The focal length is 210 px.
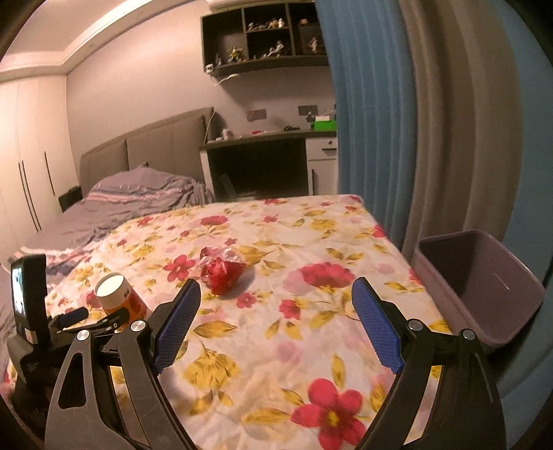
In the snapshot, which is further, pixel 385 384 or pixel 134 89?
pixel 134 89

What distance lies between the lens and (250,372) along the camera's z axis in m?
0.192

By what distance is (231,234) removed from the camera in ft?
1.572

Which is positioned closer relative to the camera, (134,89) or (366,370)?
(366,370)

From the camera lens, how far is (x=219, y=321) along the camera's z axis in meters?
0.263

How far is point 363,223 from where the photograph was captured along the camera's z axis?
0.461 metres

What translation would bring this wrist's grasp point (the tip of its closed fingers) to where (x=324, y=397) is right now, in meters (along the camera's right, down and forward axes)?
(0.048, 0.132, 0.027)

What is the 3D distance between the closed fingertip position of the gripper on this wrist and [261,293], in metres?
0.188

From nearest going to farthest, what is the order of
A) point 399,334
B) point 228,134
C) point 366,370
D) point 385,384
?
point 399,334 < point 385,384 < point 366,370 < point 228,134

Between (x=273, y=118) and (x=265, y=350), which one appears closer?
(x=265, y=350)

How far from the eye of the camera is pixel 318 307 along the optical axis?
26.9 centimetres

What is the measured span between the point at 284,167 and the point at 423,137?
1312 mm

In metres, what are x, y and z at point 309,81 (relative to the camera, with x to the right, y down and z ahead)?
(0.310, -1.289, 1.578)

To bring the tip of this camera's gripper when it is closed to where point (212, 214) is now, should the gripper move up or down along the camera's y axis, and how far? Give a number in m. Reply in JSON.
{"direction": "up", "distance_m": 0.073}

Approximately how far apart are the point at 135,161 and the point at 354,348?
2.173 m

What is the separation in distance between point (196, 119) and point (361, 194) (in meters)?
1.454

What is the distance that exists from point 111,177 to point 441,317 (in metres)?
2.226

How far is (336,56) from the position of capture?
895 mm

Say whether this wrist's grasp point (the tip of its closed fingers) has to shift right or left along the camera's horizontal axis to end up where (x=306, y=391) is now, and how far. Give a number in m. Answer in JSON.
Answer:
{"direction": "right", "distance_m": 0.031}

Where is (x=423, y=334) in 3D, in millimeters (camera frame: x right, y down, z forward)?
(60, 43, 62)

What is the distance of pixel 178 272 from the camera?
0.367 meters

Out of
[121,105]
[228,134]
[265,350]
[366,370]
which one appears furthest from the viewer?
[121,105]

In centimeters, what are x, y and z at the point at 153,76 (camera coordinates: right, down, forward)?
(-122.4, -150.8, 149.8)

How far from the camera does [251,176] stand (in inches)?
67.91

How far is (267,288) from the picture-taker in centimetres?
31.6

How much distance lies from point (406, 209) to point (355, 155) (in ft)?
1.700

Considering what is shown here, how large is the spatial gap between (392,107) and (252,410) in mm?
718
